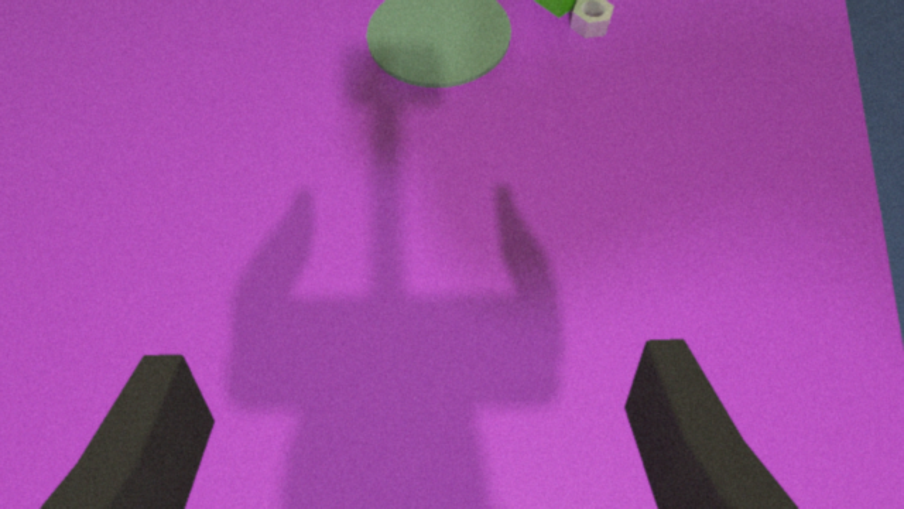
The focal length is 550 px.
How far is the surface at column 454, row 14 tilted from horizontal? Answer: About 0 degrees
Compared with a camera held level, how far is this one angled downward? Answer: About 62 degrees
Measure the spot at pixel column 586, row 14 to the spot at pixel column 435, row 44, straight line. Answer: About 113 millimetres
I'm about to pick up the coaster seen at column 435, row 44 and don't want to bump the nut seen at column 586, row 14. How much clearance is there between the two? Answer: About 43 millimetres
